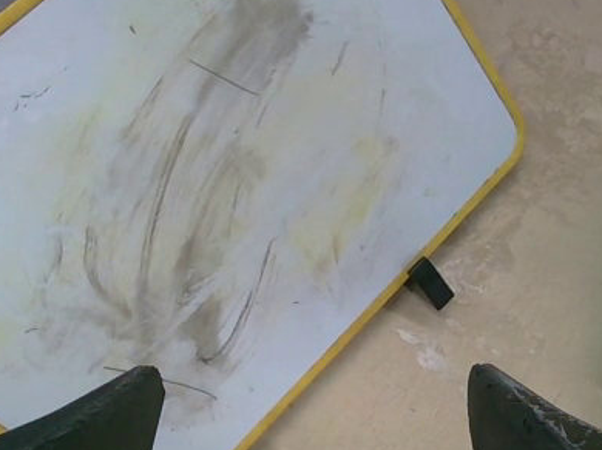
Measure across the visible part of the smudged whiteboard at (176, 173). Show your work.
Real size ~ 19.8 cm
Endpoints: (22, 20), (339, 336)
Apparent size = sqrt((339 - 22)**2 + (336 - 20)**2) = 448 px
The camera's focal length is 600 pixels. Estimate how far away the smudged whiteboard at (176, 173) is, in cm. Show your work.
Depth = focal length * real size / apparent size = 600 * 19.8 / 448 = 26.5 cm
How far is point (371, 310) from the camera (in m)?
0.32
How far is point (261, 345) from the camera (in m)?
0.30
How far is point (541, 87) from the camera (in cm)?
38.1
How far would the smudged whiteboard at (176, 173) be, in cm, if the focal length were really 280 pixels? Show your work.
Depth = focal length * real size / apparent size = 280 * 19.8 / 448 = 12.4 cm
